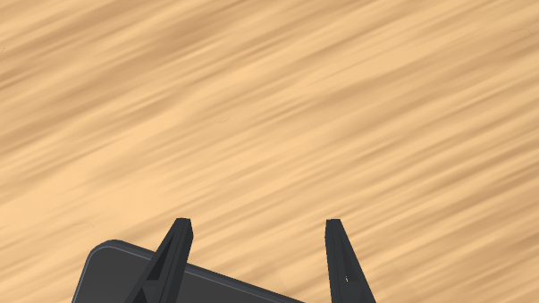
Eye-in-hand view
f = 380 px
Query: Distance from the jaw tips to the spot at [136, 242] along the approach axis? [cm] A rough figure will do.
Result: Along the tool axis, the spot at [136, 242] sits beyond the tool tip by 2cm.
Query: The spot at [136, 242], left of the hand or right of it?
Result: The spot at [136, 242] is positioned to the gripper's left.
